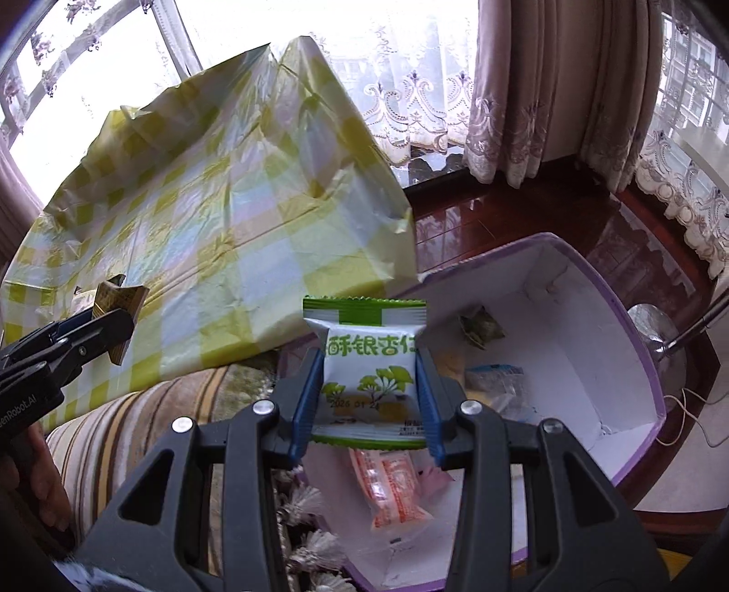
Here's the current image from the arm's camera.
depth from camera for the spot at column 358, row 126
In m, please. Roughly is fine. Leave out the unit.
0.25
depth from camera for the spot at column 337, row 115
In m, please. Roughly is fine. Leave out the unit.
0.25
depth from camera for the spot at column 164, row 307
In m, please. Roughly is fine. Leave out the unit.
0.25
